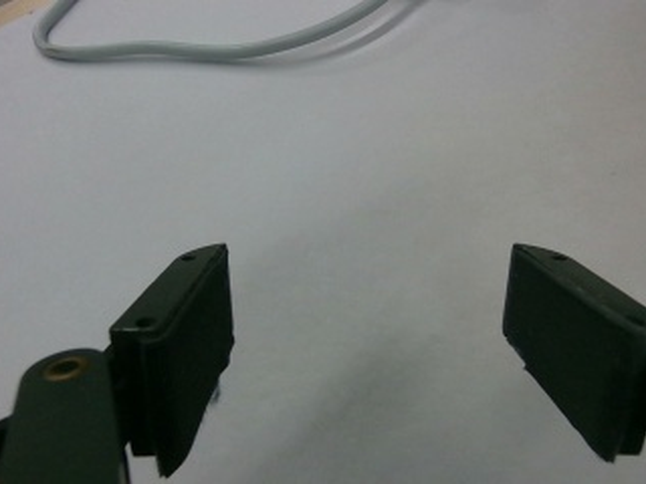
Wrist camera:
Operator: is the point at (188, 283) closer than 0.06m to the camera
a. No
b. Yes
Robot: a. No
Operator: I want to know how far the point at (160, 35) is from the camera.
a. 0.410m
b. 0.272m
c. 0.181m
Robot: b. 0.272m
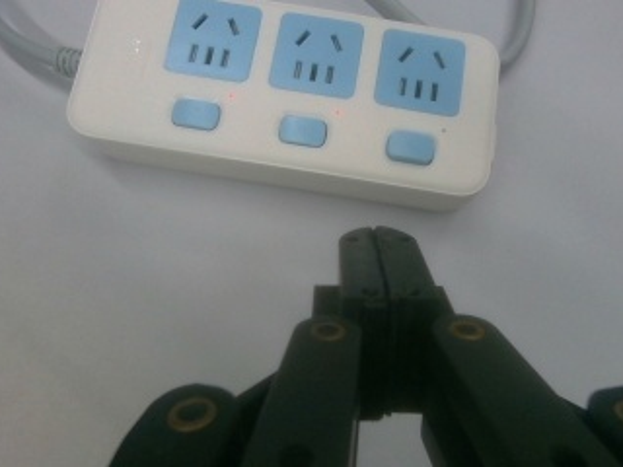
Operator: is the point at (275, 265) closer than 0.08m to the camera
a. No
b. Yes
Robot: a. No
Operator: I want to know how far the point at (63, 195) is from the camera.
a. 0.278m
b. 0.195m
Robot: b. 0.195m
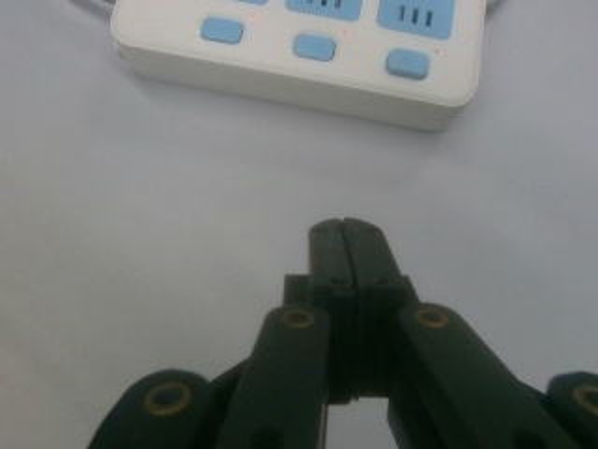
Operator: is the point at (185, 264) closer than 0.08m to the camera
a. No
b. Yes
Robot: a. No
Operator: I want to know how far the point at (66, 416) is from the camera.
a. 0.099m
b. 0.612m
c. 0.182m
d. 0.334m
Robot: c. 0.182m
